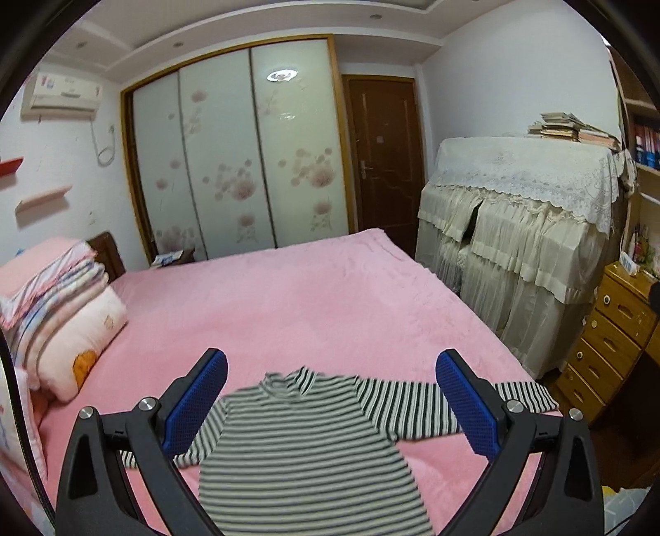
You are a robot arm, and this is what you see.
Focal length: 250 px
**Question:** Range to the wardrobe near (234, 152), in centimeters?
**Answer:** 194.2

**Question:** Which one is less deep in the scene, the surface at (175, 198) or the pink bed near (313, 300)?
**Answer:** pink bed near (313, 300)

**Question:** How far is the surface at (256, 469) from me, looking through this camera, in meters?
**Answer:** 0.403

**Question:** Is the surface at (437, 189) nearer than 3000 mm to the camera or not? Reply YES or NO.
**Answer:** YES

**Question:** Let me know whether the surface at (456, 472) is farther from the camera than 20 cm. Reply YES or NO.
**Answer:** YES

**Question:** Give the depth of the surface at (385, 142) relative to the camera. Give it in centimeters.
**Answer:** 262.8

